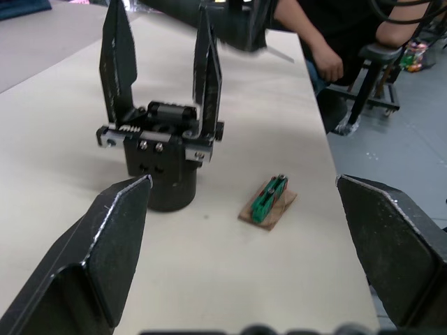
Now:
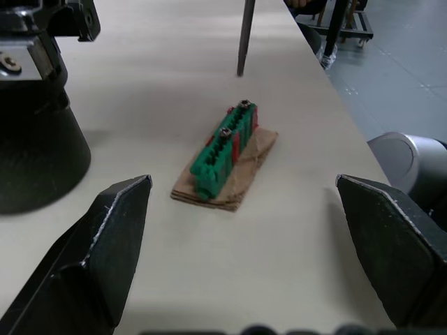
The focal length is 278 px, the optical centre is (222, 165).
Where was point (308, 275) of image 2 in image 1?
[301, 266]
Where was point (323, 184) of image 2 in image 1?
[316, 226]
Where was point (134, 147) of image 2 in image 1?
[218, 188]
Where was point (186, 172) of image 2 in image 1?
[246, 207]
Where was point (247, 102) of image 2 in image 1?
[283, 176]
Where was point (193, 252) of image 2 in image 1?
[248, 246]
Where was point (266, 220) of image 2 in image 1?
[285, 238]
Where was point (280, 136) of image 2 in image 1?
[298, 196]
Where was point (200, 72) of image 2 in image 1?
[255, 147]
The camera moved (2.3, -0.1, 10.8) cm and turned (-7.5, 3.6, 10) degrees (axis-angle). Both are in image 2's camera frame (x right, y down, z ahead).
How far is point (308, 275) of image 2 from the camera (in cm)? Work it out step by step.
In image 1: (301, 266)
Lens distortion: small
Corrected for the turn = (301, 266) rotated by (7.5, -3.6, -10) degrees = (292, 213)
Shift in y = 213 - 275 = -62 px
Pixels from centre = 213 - 165 = 48 px
Depth = (focal length * move down - pixels from centre * move ahead) / shift = (278 * (-0.1) - 48 * 10.8) / (-62) = (-27.8 - 518.4) / (-62) = -546.2 / (-62) = 8.8 cm
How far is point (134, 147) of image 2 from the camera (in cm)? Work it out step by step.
In image 1: (218, 188)
Lens distortion: small
Corrected for the turn = (218, 188) rotated by (7.5, -3.6, -10) degrees = (201, 154)
Shift in x = 201 - 134 = 67 px
Pixels from centre = 201 - 222 = -21 px
Depth = (focal length * move right - pixels from centre * move ahead) / shift = (278 * 2.3 - (-21) * 10.8) / 67 = (639.4 - (-226.8)) / 67 = 866.2 / 67 = 12.9 cm
